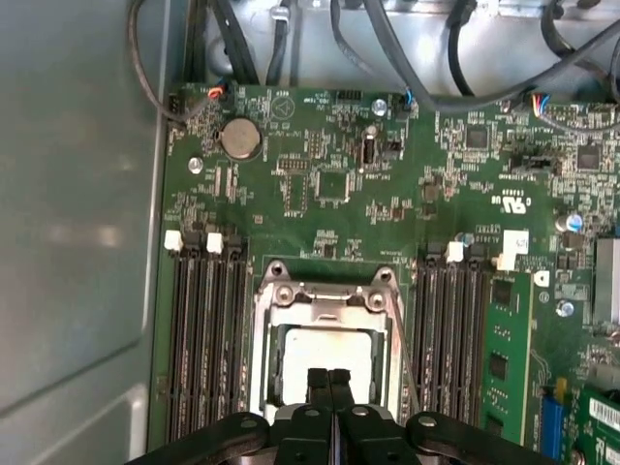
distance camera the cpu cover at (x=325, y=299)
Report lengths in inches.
7.6
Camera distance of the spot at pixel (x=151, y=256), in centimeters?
19.6
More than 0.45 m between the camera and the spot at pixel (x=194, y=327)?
Nope
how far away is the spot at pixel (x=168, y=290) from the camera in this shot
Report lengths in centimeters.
19.9
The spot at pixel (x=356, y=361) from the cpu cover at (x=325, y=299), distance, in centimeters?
3.4
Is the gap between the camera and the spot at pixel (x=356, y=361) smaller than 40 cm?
Yep
